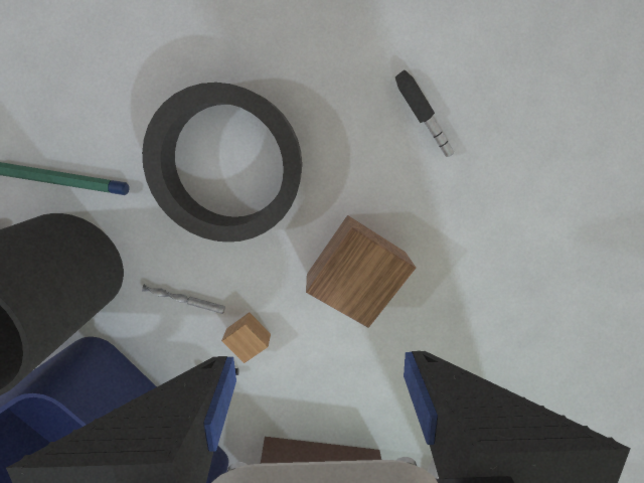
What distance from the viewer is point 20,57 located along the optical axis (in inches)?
8.66

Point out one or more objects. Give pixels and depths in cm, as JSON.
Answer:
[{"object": "mug", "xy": [50, 287], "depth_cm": 19.7}, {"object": "plug", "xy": [422, 109], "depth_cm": 22.4}, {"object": "bin", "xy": [77, 390], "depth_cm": 24.3}, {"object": "block", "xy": [358, 272], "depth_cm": 23.6}, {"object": "pencil", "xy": [63, 178], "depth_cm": 23.6}]

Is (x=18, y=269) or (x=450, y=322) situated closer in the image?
(x=18, y=269)

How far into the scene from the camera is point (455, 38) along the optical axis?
22.1 centimetres

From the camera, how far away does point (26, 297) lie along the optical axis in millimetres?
182

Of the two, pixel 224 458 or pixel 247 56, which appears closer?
pixel 247 56

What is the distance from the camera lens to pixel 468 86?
0.756ft

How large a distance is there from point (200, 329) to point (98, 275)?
0.09 m

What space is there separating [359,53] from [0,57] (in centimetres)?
22.4

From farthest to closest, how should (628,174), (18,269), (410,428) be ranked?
(410,428) → (628,174) → (18,269)

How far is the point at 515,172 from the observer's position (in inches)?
9.81

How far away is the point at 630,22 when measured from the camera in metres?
0.22

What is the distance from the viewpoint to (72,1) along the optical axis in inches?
8.30

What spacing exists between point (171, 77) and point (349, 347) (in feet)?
0.78

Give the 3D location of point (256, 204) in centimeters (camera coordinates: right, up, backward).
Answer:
(-4.7, 2.6, -25.3)

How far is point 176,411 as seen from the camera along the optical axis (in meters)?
0.10

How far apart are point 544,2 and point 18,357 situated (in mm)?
391

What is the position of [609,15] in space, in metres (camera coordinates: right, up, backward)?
(0.178, 0.140, -0.219)
